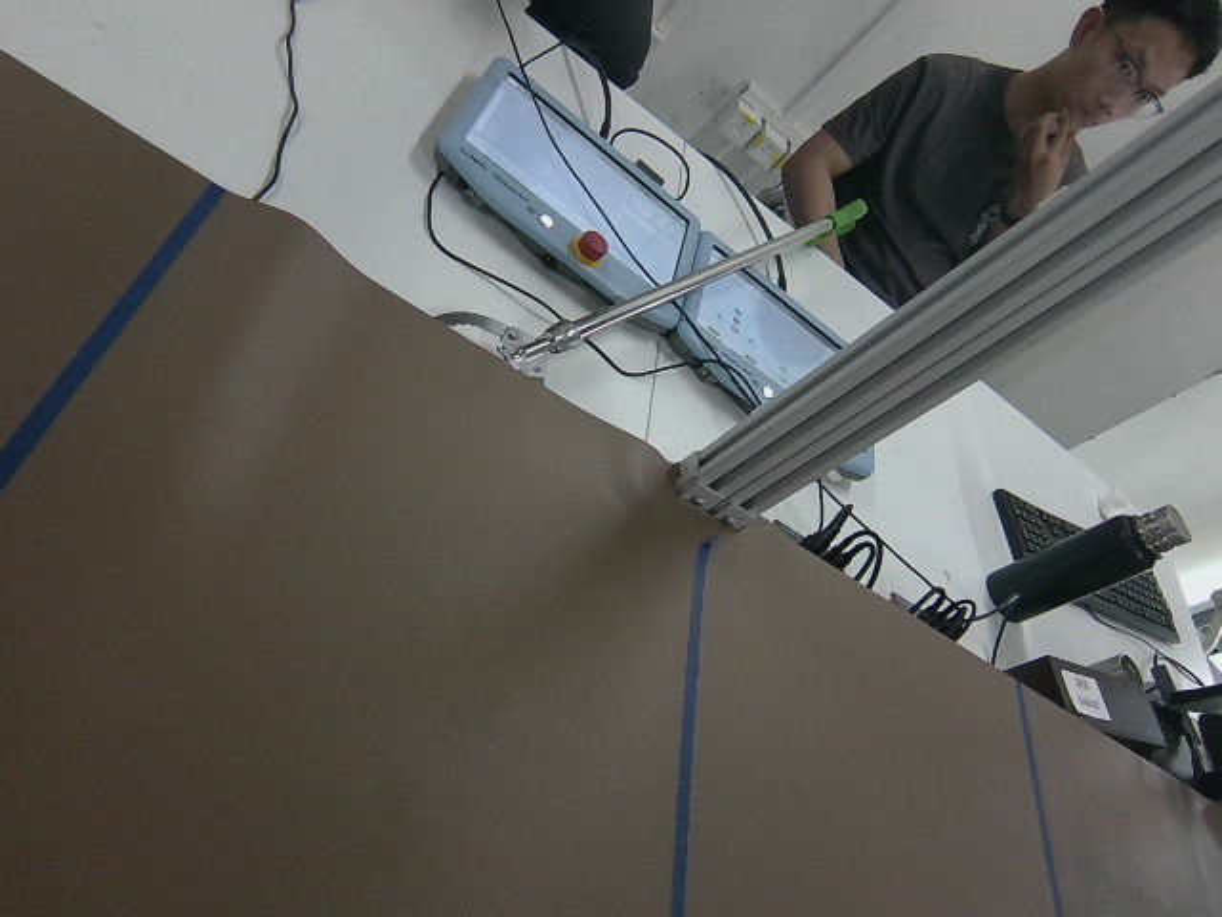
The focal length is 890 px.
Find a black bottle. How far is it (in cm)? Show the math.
Location: (1121, 545)
Edge pixels: (994, 600), (1182, 522)
Size in pixels = √((1182 − 994)² + (600 − 522)²) = 204 px
True size ≈ 22.7 cm
Distance from the camera = focal length × true size ÷ size in pixels = 890 × 22.7 ÷ 204 = 99.0 cm
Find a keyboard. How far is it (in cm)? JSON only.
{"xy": [1135, 602], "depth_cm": 135.7}
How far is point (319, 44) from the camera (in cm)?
83.1
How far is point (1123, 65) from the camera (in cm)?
140.2
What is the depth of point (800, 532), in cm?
93.6
